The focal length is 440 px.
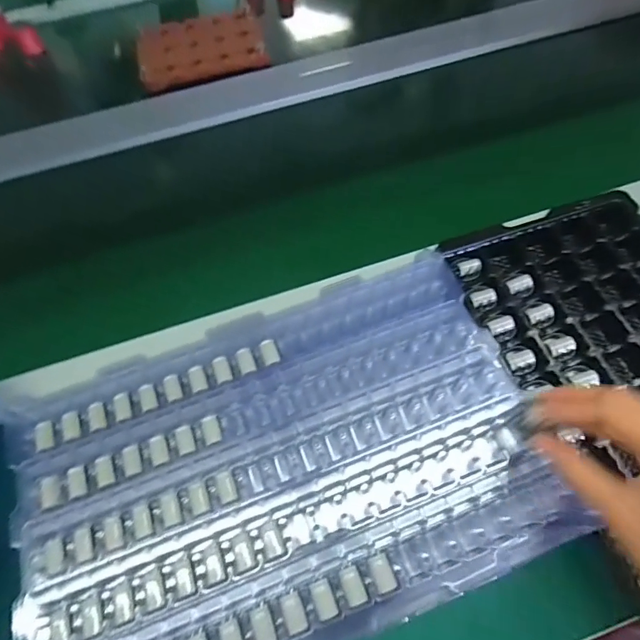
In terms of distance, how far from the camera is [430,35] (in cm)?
100.7

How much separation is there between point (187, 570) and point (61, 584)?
0.080 m

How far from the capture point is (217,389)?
1.114 ft

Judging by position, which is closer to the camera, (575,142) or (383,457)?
(383,457)

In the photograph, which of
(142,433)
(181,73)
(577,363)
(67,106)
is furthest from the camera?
(67,106)

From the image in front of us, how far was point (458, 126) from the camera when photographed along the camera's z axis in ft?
3.915

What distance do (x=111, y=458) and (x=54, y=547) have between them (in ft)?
0.206

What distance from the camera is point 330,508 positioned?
30.0cm

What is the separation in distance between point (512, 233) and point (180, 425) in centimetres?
34.6

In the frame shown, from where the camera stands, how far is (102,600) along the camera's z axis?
27.8cm

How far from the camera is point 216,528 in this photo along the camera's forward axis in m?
0.294

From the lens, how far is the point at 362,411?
33.0cm

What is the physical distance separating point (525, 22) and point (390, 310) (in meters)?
1.015

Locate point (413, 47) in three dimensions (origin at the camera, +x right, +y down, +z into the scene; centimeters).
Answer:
(21.7, -63.3, 102.0)

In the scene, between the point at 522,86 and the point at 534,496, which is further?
the point at 522,86

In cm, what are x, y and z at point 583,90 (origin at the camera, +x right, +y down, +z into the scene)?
(63.5, -55.3, 105.3)

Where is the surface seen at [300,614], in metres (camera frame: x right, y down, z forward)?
(-0.012, 0.181, 0.269)

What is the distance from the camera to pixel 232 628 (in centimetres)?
26.8

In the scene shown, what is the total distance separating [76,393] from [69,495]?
0.076 metres

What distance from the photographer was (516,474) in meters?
0.299

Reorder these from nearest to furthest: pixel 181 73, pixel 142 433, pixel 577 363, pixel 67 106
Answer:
1. pixel 142 433
2. pixel 577 363
3. pixel 181 73
4. pixel 67 106

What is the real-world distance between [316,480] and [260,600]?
7.9cm

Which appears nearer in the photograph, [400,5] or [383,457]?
[383,457]
